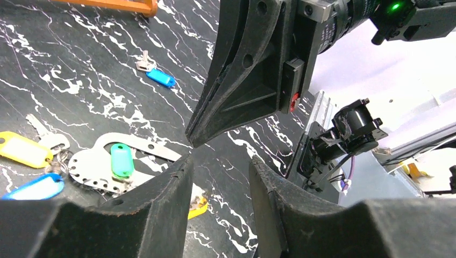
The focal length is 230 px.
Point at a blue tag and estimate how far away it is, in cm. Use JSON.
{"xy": [156, 74], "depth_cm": 37.1}
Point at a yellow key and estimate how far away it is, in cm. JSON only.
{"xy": [19, 149], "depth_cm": 21.7}
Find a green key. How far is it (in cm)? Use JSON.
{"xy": [122, 166], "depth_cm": 25.7}
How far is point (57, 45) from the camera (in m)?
0.305
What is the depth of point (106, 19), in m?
0.382
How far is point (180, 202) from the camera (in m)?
0.106
